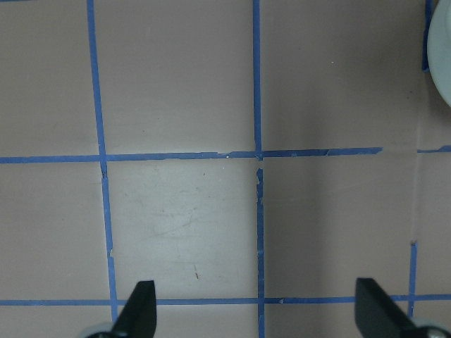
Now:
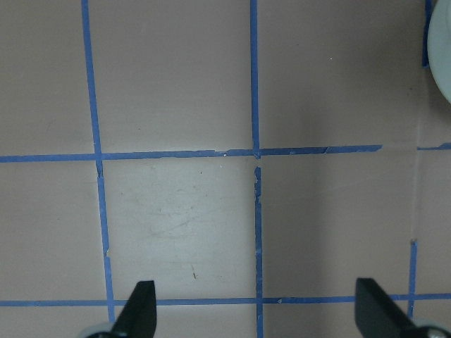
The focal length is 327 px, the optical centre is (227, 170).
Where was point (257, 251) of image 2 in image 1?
[259, 251]
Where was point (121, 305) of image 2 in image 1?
[122, 305]
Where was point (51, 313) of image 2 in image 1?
[55, 312]
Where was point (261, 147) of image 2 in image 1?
[263, 149]
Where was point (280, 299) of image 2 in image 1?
[281, 299]
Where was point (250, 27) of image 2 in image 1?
[253, 31]
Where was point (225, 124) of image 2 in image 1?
[228, 127]
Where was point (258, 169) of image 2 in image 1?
[260, 170]
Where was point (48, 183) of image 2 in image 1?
[53, 184]
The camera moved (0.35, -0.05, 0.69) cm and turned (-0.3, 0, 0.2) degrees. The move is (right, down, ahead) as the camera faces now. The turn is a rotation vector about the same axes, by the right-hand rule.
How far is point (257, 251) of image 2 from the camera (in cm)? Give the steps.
In image 1: (259, 251)
Lens distortion: small
Without the rotation = (259, 251) rotated by (0.3, 0, -0.2) degrees = (259, 249)
Shift in x = 259 − 257 = 2 px, too small to triangulate
Depth ≈ 51.0 cm
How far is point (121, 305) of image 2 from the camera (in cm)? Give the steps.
In image 1: (122, 305)
Lens distortion: small
Without the rotation = (122, 305) rotated by (0.3, 0, -0.2) degrees = (123, 303)
Shift in x = 123 − 121 = 2 px, too small to triangulate
Depth ≈ 52.9 cm
